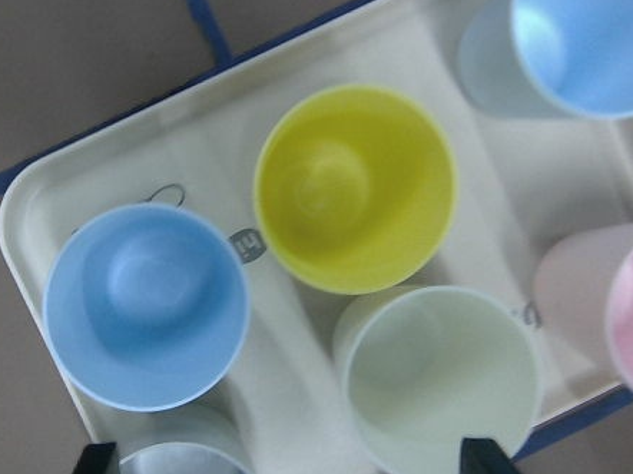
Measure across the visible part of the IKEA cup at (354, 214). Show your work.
Actual size ≈ 7.7 cm
Edge pixels: (354, 85), (354, 294)
Apparent size = 294 − 85 = 209 px
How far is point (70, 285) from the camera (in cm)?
26.7
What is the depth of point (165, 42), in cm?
32.4
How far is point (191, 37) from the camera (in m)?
0.33
